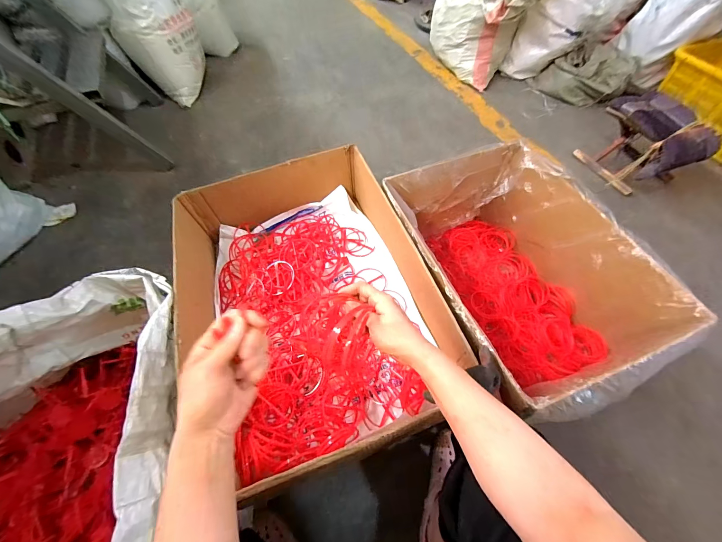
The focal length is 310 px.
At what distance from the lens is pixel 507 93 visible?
1.586 metres

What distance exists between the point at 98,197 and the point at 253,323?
1.188 metres

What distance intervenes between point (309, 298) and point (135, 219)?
2.599 feet

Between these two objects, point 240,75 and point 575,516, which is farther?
point 240,75

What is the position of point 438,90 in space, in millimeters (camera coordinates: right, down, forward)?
(374, -874, 1509)

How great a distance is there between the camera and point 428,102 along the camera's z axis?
4.921ft

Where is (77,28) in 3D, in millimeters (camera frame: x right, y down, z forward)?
(-1055, -901, 1155)

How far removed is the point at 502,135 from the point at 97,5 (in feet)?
5.612

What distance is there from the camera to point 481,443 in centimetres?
32.4

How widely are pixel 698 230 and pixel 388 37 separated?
5.706 feet

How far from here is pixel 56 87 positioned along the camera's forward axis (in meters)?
0.931

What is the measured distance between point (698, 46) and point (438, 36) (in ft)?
3.736

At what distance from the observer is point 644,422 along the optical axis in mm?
819

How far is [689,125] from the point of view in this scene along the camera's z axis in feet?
3.584

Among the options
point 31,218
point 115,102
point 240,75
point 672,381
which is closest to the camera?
point 672,381

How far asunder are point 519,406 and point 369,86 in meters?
1.659

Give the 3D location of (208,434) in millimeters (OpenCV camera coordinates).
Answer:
(-141, 151, 287)

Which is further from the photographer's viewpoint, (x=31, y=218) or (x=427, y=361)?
(x=31, y=218)

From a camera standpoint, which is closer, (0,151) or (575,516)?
(575,516)

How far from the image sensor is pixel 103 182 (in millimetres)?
1153

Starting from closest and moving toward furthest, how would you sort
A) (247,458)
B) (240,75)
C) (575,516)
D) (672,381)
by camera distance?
(575,516) < (247,458) < (672,381) < (240,75)

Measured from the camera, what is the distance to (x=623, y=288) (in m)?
0.712

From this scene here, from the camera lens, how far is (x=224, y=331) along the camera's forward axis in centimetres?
31.6
